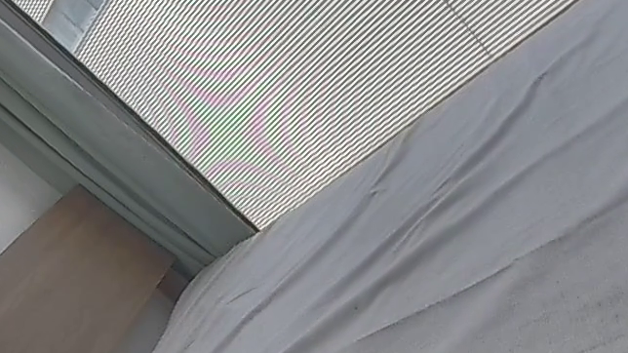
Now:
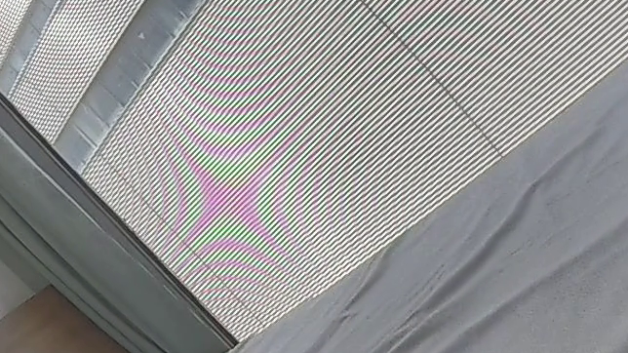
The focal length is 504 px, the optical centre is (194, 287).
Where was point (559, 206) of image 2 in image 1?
[562, 94]
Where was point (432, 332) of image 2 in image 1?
[461, 195]
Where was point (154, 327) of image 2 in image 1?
[182, 216]
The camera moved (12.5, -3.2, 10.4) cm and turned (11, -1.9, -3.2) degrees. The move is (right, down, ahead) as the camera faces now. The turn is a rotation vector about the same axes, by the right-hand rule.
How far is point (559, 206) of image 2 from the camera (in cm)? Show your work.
Match in image 1: (562, 94)
Lens distortion: too large to triangulate
Estimated depth ~ 50.3 cm
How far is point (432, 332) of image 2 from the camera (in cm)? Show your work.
Match in image 1: (461, 195)
Lens distortion: too large to triangulate
Estimated depth ~ 53.7 cm
